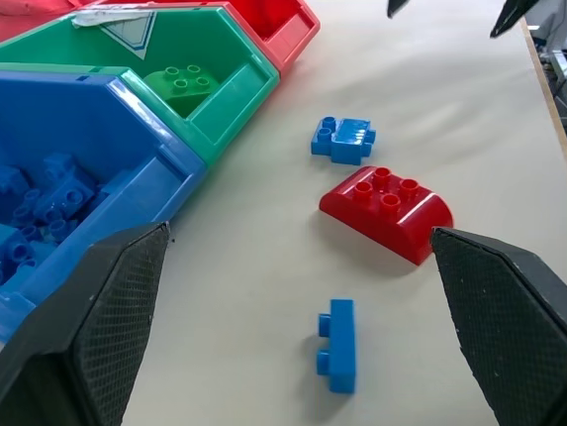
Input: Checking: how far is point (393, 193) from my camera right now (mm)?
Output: Roughly 205 mm.
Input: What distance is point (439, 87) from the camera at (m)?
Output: Estimated at 0.323 m.
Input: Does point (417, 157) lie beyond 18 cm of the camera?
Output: yes
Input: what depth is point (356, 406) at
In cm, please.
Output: 14.3 cm from the camera.
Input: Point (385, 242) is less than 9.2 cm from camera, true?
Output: no
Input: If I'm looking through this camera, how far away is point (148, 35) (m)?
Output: Close to 0.307 m.
